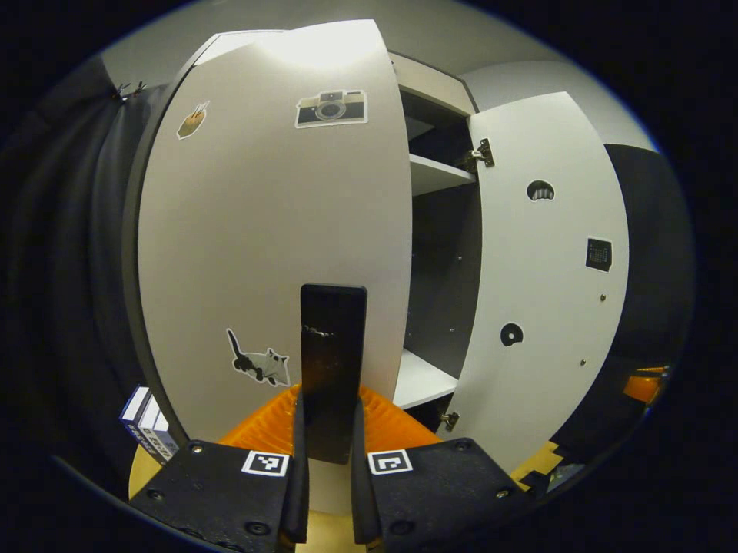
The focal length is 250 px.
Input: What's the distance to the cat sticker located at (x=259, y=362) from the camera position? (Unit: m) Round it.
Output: 0.15 meters
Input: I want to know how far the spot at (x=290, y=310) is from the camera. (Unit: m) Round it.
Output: 0.14 meters
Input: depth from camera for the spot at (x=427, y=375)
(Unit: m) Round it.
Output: 0.47 meters
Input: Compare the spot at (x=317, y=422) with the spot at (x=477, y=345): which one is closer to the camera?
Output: the spot at (x=317, y=422)
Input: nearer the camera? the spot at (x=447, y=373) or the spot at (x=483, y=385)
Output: the spot at (x=483, y=385)
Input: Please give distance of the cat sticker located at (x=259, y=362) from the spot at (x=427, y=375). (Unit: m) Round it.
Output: 0.42 meters
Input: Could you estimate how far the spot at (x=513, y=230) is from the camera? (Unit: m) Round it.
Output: 0.33 meters
